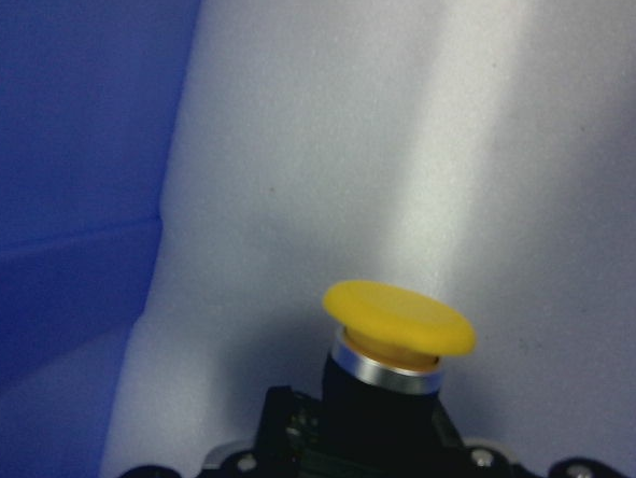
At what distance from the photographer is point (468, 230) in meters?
0.158

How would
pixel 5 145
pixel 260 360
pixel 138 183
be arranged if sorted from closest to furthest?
pixel 5 145 < pixel 138 183 < pixel 260 360

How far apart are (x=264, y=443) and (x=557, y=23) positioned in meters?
0.147

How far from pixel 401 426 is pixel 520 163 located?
0.088m

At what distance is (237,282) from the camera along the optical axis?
16.8 centimetres

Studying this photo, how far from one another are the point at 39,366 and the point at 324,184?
95 millimetres

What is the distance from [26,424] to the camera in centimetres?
12.7

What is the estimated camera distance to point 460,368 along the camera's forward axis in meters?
0.162

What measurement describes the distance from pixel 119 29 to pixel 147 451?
0.136 meters

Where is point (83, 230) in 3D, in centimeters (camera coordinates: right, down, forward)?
(-6.0, -0.2, 12.6)

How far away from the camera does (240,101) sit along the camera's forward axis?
0.529 feet

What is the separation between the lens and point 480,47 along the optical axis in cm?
15.3

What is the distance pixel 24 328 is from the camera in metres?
0.112

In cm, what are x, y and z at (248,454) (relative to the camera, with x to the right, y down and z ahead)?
(-1.6, 4.9, 11.4)

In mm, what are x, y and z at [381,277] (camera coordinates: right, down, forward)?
(21, 12, 161)

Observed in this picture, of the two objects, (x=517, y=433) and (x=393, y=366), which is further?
(x=517, y=433)

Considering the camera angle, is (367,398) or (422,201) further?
(422,201)

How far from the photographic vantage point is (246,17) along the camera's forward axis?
0.520 feet

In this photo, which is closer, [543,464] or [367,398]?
[367,398]

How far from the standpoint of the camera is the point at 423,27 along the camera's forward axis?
153mm

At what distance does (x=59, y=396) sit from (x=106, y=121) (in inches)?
3.07

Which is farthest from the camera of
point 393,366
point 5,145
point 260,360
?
point 260,360

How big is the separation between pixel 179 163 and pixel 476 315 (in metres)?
0.109
